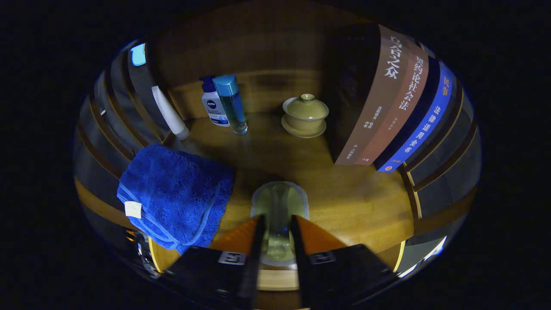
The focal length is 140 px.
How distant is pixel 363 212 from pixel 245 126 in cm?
27.3

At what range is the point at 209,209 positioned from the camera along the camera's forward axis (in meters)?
0.163

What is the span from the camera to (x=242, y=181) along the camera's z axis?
0.212 m

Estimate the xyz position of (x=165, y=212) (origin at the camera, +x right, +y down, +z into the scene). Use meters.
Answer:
(-0.141, 0.074, 0.121)

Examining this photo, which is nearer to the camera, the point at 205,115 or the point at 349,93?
the point at 349,93

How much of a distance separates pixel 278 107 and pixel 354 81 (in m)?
0.204

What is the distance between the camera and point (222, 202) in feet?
0.599

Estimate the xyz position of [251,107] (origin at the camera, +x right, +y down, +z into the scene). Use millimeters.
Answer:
(-63, -144, 309)

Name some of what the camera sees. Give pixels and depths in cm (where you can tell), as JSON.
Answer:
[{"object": "clear glass cup", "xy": [280, 196]}, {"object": "white pump bottle", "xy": [213, 107], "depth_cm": 24.7}, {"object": "wooden countertop", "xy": [353, 202], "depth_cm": 18.4}, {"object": "saucer", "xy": [302, 134], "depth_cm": 25.5}, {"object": "tall blue-capped clear bottle", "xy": [232, 105]}, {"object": "folded blue towel", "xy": [176, 193], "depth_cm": 13.8}]

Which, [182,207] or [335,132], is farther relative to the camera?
[335,132]

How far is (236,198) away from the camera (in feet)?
0.641

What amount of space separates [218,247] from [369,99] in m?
0.193

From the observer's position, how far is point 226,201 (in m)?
0.187

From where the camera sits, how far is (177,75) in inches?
7.74

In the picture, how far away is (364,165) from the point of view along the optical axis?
22.0 cm

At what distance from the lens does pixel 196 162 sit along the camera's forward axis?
16.7 cm

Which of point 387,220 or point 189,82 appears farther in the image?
point 189,82

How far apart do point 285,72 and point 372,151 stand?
230mm
